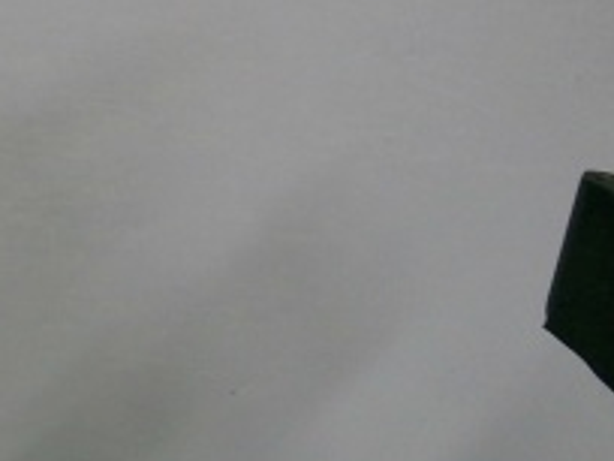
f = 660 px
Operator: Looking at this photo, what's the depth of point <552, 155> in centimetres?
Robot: about 20.7 centimeters
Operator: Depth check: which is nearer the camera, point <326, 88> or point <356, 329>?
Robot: point <356, 329>
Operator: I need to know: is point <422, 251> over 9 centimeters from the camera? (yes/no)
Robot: yes
